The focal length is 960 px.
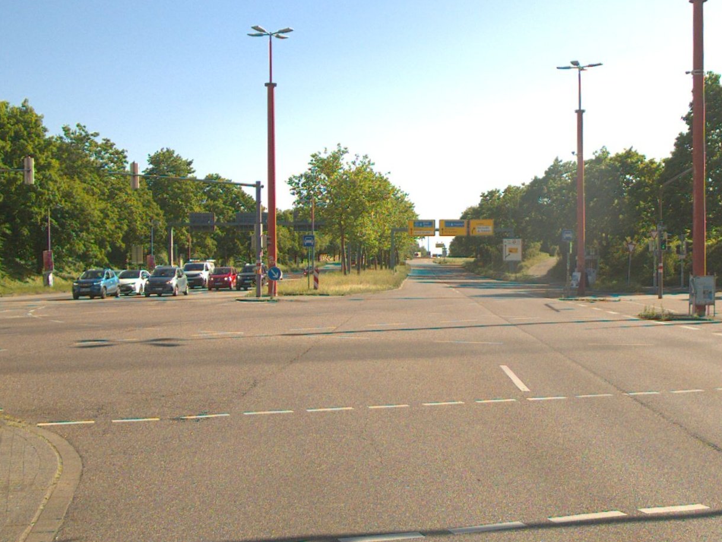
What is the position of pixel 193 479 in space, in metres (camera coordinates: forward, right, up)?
(7.30, -1.26, -1.49)

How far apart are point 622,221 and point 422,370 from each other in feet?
209

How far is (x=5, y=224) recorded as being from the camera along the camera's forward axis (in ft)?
236

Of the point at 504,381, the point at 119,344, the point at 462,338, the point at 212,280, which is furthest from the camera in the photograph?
the point at 212,280

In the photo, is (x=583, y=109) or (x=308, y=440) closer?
(x=308, y=440)

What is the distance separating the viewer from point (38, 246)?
79.5 metres

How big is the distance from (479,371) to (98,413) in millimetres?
5948

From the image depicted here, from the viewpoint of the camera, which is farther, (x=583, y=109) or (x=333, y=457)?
(x=583, y=109)

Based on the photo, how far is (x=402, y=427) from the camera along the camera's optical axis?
9605 millimetres

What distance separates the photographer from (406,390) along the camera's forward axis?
40.1ft

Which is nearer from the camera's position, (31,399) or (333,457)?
(333,457)

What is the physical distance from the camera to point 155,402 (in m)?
11.4

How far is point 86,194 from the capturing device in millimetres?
78586

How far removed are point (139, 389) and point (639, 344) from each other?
10.7 metres

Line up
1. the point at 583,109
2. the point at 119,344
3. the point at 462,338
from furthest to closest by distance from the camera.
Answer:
the point at 583,109 → the point at 462,338 → the point at 119,344

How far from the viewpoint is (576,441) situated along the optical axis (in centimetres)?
865

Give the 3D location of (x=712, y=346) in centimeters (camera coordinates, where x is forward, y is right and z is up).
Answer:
(1880, 703, -143)

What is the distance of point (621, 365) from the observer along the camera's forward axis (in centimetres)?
1524

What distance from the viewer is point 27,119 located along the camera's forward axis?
6710cm

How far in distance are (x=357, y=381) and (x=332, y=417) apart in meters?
2.86

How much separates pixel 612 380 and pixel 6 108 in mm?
59080

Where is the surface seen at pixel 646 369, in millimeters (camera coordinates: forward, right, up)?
(14799, 4481, -1469)

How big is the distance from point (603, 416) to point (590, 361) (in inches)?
234
